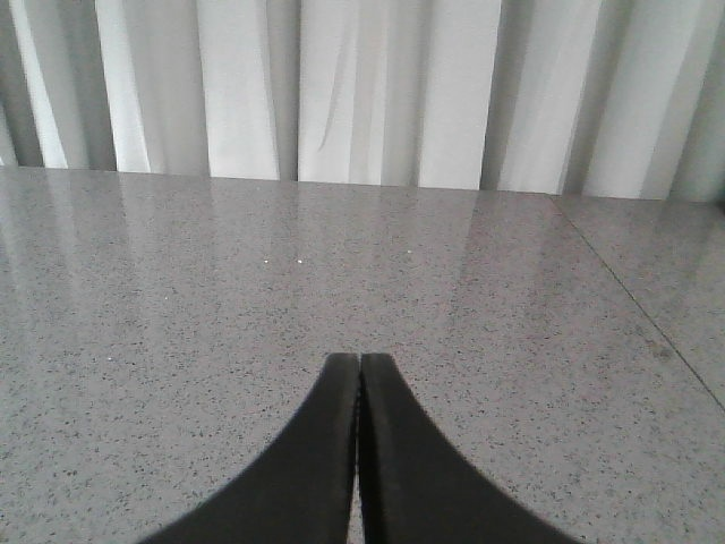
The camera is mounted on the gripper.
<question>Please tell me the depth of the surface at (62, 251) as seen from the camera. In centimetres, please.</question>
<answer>~60.7 centimetres</answer>
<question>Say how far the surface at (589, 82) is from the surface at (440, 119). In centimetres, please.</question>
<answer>~21.4 centimetres</answer>
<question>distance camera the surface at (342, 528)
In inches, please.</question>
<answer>~2.4 inches</answer>
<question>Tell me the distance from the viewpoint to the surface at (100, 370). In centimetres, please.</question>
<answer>~44.7 centimetres</answer>
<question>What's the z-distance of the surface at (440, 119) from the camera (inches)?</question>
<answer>~31.0 inches</answer>
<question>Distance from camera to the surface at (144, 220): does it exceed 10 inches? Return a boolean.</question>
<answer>True</answer>
